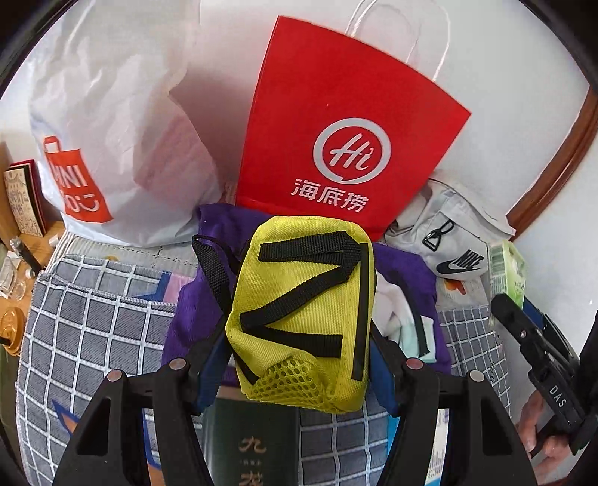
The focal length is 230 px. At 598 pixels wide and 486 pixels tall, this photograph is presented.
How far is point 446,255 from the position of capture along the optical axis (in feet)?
1.138

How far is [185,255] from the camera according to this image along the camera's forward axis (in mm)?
268

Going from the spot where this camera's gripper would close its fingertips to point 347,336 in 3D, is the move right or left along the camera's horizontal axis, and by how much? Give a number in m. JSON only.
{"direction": "right", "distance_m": 0.023}

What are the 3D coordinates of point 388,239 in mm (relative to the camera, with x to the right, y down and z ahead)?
(170, -37, 397)

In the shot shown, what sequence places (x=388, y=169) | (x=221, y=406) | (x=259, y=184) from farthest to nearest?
1. (x=259, y=184)
2. (x=388, y=169)
3. (x=221, y=406)

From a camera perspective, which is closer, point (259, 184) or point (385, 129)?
point (385, 129)

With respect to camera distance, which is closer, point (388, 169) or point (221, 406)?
point (221, 406)

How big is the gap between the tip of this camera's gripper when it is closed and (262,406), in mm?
87

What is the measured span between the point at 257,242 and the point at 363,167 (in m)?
0.173

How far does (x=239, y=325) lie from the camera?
0.101 m

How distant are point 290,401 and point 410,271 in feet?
1.065

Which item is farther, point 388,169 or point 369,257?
point 388,169

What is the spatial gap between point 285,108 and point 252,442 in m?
0.288

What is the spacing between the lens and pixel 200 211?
250 mm

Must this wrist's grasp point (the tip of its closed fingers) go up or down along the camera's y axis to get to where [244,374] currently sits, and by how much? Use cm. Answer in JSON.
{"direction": "down", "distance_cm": 2.0}

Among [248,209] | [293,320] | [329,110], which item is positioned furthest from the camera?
[248,209]

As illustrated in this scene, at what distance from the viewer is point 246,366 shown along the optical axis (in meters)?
0.095

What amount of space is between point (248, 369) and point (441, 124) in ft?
0.928

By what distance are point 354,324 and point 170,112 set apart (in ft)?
0.670

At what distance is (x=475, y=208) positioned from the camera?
29.2 cm

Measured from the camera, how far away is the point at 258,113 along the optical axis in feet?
0.619

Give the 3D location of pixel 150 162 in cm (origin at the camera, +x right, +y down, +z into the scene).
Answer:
(-11.6, -7.8, 14.5)

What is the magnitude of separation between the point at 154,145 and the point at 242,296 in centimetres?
14.0

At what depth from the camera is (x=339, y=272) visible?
11.2cm

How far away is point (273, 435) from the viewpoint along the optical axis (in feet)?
0.462

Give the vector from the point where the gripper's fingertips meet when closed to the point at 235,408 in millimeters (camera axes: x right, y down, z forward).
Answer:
(-46, 79, 15)

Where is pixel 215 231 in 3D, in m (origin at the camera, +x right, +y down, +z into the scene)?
(-0.095, -0.033, 0.258)
